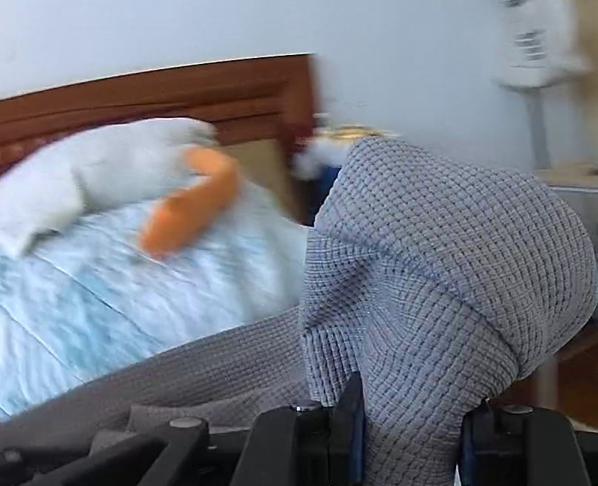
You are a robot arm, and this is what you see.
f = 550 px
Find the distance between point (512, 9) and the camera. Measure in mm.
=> Point (512, 9) sits about 1583 mm away.
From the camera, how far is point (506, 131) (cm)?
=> Looks like 168.9 cm.
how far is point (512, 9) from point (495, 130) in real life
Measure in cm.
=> Roughly 41.1 cm.
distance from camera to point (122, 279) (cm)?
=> Roughly 67.5 cm from the viewpoint.
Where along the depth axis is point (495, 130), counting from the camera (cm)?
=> Roughly 166.9 cm.
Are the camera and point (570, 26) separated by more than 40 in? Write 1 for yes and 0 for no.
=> 1
